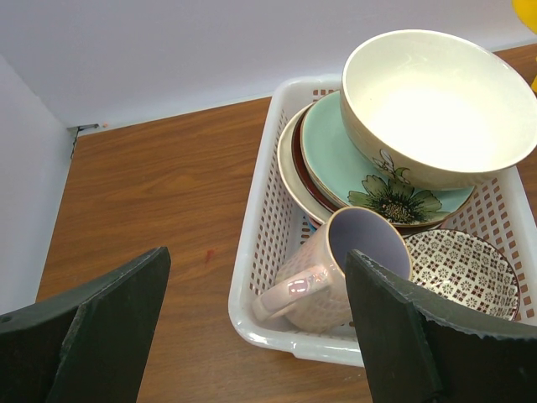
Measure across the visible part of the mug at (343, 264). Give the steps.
Real size ≈ 13.9 cm
Opposite edges: (267, 318), (395, 229)
Apparent size = √((395 - 267)² + (318 - 229)²) = 156 px
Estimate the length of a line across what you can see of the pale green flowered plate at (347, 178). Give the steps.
Real size ≈ 17.6 cm
Opposite edges: (303, 123), (440, 221)
Apparent size = √((440 - 303)² + (221 - 123)²) = 168 px
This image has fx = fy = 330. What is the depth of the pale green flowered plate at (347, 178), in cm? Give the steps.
Depth = focal length · real size / apparent size = 330 · 17.6 / 168 = 34.6 cm
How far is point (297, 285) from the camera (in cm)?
25.4
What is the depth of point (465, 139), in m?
0.324
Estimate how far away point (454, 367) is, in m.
0.062
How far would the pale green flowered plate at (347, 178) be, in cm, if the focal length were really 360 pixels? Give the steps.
Depth = focal length · real size / apparent size = 360 · 17.6 / 168 = 37.7 cm
